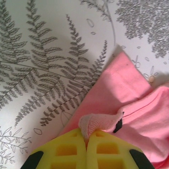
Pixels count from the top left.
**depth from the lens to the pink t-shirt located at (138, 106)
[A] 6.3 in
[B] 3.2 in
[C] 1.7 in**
[A]

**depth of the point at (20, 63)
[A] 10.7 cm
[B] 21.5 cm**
[A]

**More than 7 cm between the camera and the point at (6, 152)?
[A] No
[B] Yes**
[B]

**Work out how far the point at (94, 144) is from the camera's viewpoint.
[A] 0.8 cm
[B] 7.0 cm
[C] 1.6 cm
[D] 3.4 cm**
[B]

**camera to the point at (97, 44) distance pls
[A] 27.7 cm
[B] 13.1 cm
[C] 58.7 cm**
[B]

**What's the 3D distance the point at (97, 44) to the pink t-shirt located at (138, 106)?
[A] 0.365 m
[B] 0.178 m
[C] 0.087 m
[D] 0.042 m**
[C]

